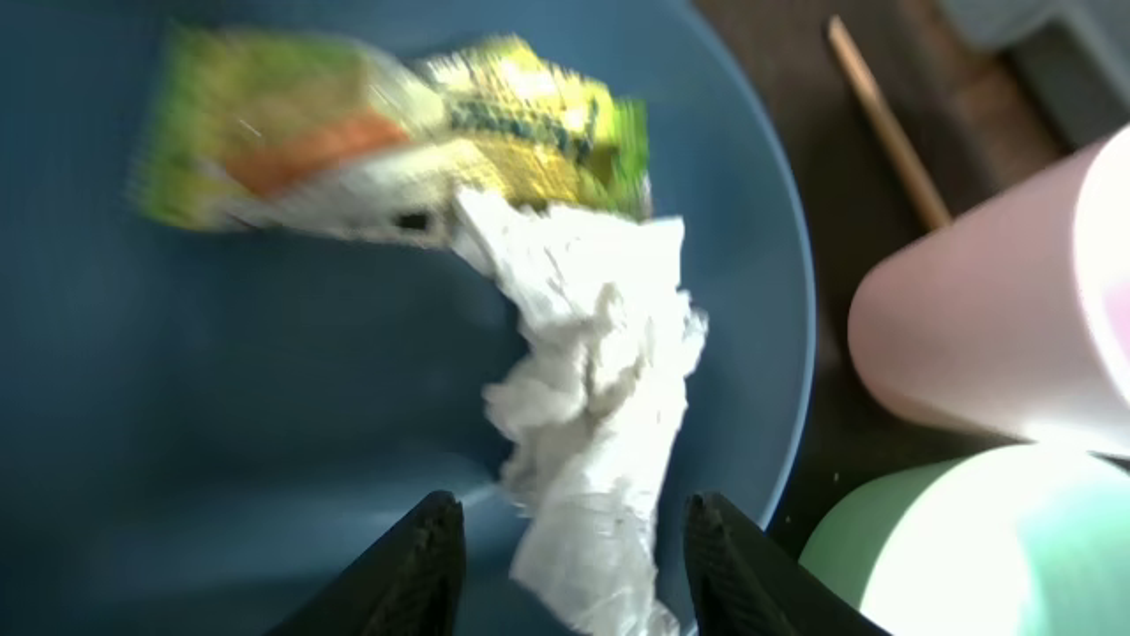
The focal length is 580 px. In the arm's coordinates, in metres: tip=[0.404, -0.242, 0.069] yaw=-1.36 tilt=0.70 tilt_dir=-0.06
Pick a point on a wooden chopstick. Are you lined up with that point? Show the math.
Wooden chopstick: at (931, 209)
Spot straight below the gripper: (535, 505)
Gap right in the picture ≈ 0.146 m
Gap up in the picture ≈ 0.096 m
Picture right, in the arm's axes = (cos(yaw), sin(yaw)) = (cos(-1.36), sin(-1.36)) = (0.209, -0.978)
Picture up, in the arm's axes = (-sin(yaw), cos(yaw)) = (0.978, 0.209)
Move = gap right × picture right + gap up × picture up = 0.146 × (0.209, -0.978) + 0.096 × (0.978, 0.209) = (0.124, -0.123) m
New position = tip + move = (0.404, -0.242) + (0.124, -0.123) = (0.528, -0.365) m
Distance to move = √(0.124² + (-0.123)²) = 0.175 m
Lined up (within 0.02 m)? 0.175 ≥ 0.02, so no
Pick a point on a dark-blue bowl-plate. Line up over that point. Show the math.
Dark-blue bowl-plate: at (244, 373)
Spot straight below the gripper: (535, 505)
Gap right in the picture ≈ -0.071 m
Gap up in the picture ≈ 0.030 m
Picture right, in the arm's axes = (cos(yaw), sin(yaw)) = (cos(-1.36), sin(-1.36)) = (0.209, -0.978)
Picture up, in the arm's axes = (-sin(yaw), cos(yaw)) = (0.978, 0.209)
Move = gap right × picture right + gap up × picture up = -0.071 × (0.209, -0.978) + 0.030 × (0.978, 0.209) = (0.015, 0.076) m
New position = tip + move = (0.404, -0.242) + (0.015, 0.076) = (0.419, -0.166) m
Distance to move = √(0.015² + 0.076²) = 0.077 m
Lined up already (within 0.02 m)? 0.077 ≥ 0.02, so no
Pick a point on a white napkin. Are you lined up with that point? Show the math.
White napkin: at (587, 407)
Spot straight below the gripper: (535, 505)
Gap right in the picture ≈ 0.013 m
Gap up in the picture ≈ 0.022 m
Picture right, in the arm's axes = (cos(yaw), sin(yaw)) = (cos(-1.36), sin(-1.36)) = (0.209, -0.978)
Picture up, in the arm's axes = (-sin(yaw), cos(yaw)) = (0.978, 0.209)
Move = gap right × picture right + gap up × picture up = 0.013 × (0.209, -0.978) + 0.022 × (0.978, 0.209) = (0.024, -0.008) m
New position = tip + move = (0.404, -0.242) + (0.024, -0.008) = (0.428, -0.250) m
Distance to move = √(0.024² + (-0.008)²) = 0.025 m
Lined up (within 0.02 m)? 0.025 ≥ 0.02, so no
